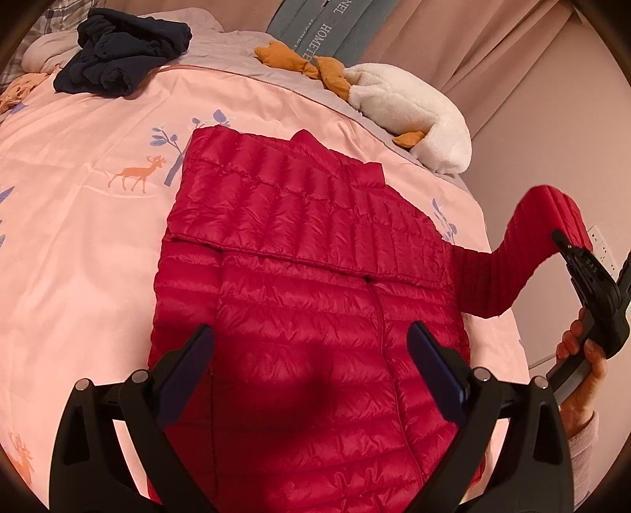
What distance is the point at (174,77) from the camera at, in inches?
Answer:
13.0 in from the camera.
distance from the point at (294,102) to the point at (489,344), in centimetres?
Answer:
They're about 64.7 cm apart.
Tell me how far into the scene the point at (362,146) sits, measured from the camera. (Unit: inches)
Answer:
The depth is 19.8 in.
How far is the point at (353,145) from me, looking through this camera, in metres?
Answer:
Roughly 0.485 m.
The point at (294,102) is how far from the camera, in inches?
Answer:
It's about 16.5 in away.
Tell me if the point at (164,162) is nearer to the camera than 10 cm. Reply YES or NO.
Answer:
NO.
